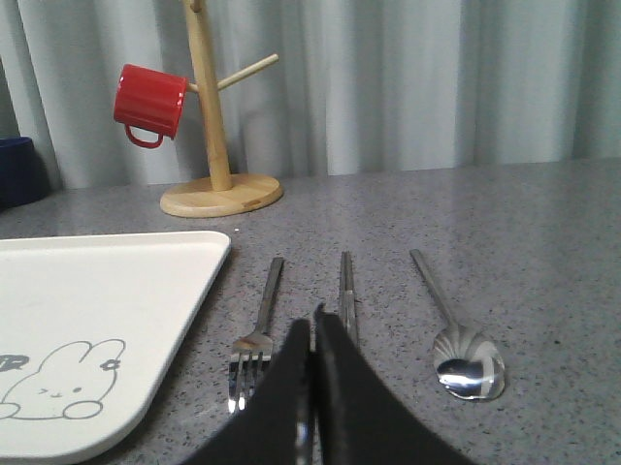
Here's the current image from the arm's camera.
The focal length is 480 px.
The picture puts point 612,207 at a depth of 48.2 cm.
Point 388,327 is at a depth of 30.8 cm.
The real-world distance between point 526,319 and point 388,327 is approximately 8.8 cm.
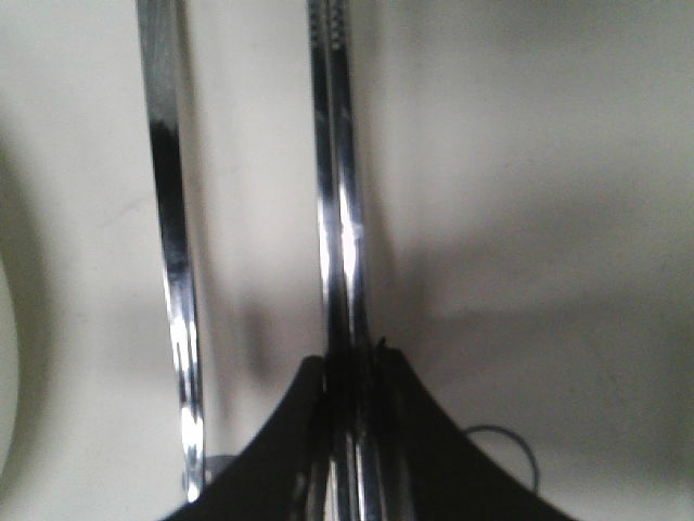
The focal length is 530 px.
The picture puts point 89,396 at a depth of 14.2 cm.
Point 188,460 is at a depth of 13.5 cm.
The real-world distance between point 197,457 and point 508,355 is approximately 8.1 cm.
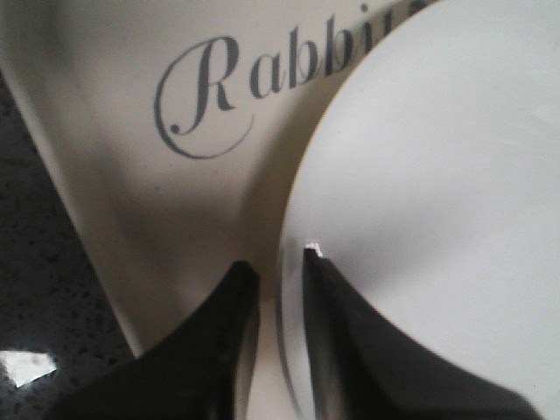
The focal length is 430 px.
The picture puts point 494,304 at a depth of 16.3 cm.
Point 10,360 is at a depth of 11.3 cm.
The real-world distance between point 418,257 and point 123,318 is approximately 9.8 cm.
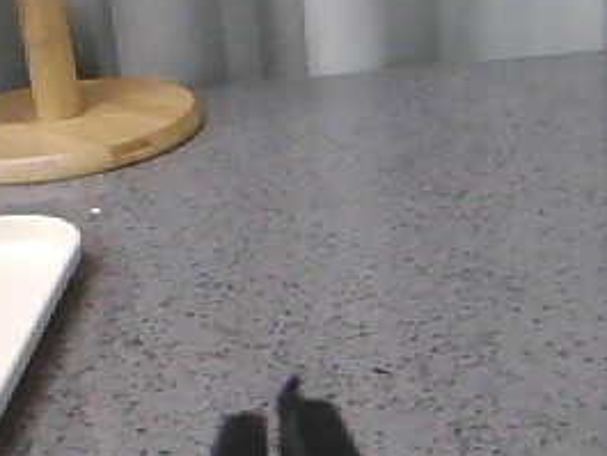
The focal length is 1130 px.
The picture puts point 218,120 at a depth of 59.5 cm.
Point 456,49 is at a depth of 67.6 cm.
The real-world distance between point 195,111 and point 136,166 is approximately 5.7 cm.
